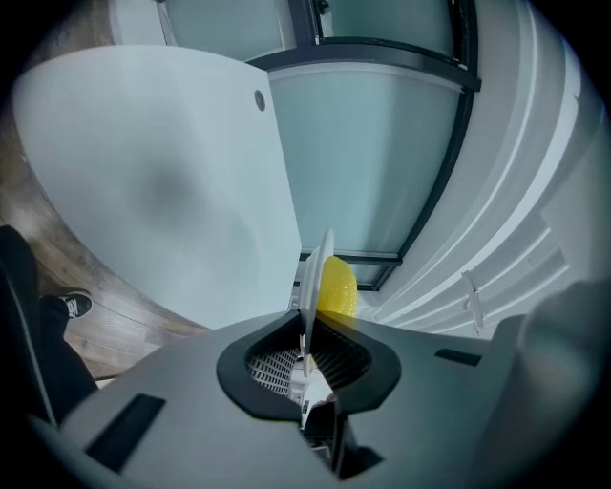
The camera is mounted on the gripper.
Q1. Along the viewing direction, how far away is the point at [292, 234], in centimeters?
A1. About 71.6 centimeters

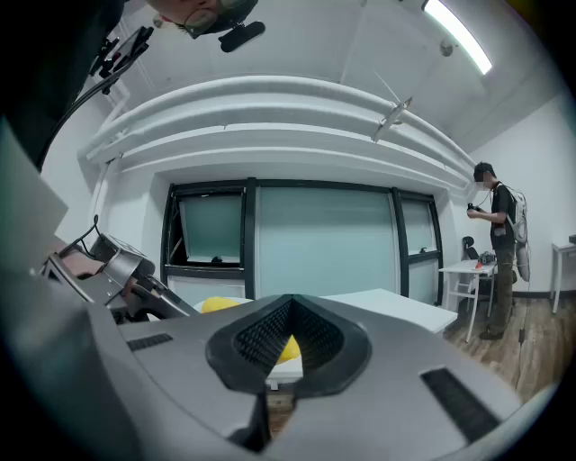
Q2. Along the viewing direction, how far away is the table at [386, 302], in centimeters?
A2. About 59.8 centimeters

